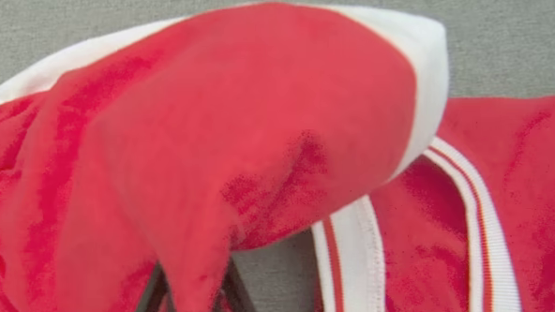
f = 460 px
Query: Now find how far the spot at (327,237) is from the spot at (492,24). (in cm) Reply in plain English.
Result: Just about 15.8 centimeters.
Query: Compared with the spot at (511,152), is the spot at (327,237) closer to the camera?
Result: yes
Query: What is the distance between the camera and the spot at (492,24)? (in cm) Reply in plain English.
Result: It's about 26.8 centimeters away.
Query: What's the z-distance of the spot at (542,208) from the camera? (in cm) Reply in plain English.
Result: 19.1 centimeters, roughly.
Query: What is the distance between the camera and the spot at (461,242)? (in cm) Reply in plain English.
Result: Looks like 18.2 centimeters.
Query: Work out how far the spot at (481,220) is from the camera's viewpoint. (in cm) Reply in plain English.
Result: Roughly 18.3 centimeters from the viewpoint.
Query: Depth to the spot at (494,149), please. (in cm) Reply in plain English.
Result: 20.0 centimeters, roughly.
